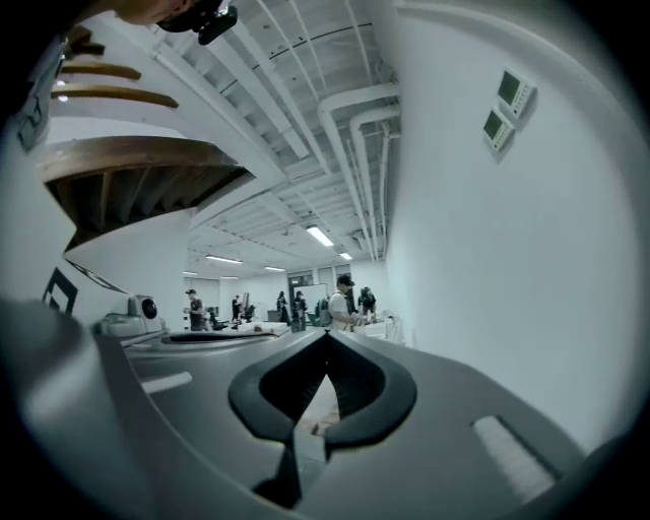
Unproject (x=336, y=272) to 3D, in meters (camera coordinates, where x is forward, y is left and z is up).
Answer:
(4.145, -0.211, -0.458)

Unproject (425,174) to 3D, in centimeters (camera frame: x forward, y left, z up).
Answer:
(72.0, -54.0, 46.0)

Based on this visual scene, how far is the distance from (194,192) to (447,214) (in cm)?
221.3

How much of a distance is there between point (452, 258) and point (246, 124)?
1.647 meters

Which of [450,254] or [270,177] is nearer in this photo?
[450,254]

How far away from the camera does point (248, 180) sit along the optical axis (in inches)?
53.81

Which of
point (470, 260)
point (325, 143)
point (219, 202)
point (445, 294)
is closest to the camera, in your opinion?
point (470, 260)

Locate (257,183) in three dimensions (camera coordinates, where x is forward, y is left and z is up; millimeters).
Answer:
(1402, 732, 744)

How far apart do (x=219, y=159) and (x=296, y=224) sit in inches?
63.48

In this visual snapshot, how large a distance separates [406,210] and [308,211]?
1679 millimetres

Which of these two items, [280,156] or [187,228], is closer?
[280,156]

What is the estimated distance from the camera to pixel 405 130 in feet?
2.479

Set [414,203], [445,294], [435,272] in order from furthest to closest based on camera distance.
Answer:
[414,203] → [435,272] → [445,294]

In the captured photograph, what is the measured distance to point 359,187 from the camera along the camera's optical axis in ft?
5.115

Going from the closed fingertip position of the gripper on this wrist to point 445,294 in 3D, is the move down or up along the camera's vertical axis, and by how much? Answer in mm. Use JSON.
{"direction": "down", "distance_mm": 169}

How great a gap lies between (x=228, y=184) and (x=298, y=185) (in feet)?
2.814

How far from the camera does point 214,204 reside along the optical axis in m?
1.567

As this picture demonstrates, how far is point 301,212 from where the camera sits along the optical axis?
2.567 metres

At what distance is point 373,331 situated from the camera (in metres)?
2.888

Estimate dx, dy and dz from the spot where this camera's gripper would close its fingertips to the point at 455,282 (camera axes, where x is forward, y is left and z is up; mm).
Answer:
(507, -620, -78)

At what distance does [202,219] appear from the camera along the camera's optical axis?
1.808m

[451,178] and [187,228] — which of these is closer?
[451,178]

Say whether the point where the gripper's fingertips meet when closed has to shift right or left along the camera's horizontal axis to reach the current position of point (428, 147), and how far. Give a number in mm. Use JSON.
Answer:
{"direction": "right", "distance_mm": 490}

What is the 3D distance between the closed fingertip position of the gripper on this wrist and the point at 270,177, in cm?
159.9

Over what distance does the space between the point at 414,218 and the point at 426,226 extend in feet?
0.829

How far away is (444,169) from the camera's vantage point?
51.0 centimetres

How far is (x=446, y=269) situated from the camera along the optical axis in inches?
27.79
